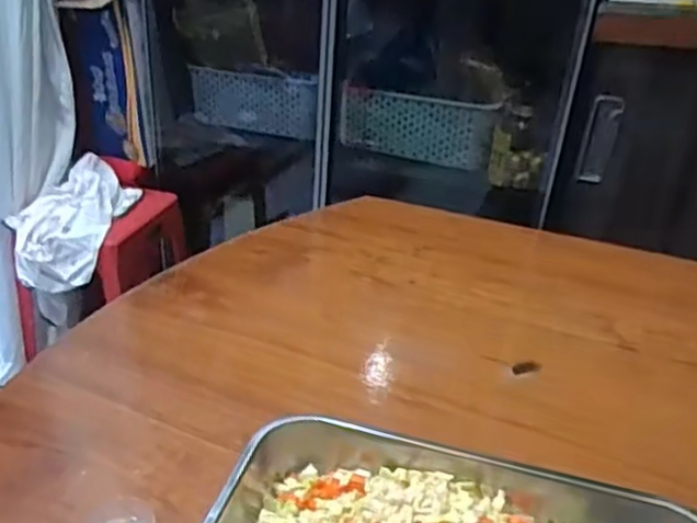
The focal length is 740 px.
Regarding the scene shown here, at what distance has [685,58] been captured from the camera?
1.341 m

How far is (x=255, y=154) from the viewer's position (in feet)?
7.228

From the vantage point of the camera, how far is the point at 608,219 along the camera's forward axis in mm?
1470

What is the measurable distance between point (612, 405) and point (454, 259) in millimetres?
233

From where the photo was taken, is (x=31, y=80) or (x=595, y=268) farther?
(x=31, y=80)

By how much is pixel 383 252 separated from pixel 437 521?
1.245 feet

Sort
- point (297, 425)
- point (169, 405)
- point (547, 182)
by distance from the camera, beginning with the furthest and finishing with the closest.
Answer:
point (547, 182) > point (169, 405) > point (297, 425)

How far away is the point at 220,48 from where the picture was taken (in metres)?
1.687

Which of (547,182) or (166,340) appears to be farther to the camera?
(547,182)

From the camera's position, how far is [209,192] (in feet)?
7.108

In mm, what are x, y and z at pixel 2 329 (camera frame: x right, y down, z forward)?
(-860, 165, 1730)

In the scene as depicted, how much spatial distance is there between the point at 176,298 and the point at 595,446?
13.47 inches

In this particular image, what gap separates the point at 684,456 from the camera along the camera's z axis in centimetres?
51.2

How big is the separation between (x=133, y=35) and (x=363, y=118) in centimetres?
56.2

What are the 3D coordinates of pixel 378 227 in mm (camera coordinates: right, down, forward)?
(26, -32, 779)

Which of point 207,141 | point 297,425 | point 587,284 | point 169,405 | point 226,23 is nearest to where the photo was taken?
point 297,425

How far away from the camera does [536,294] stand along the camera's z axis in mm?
703

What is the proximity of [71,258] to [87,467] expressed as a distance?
1.165 meters

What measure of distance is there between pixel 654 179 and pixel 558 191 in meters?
0.153

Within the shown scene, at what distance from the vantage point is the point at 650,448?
520 millimetres

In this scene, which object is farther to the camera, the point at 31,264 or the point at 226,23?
the point at 226,23

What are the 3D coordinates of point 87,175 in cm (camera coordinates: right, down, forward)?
(-60.0, -19.7, 165.8)

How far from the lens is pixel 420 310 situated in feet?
2.212
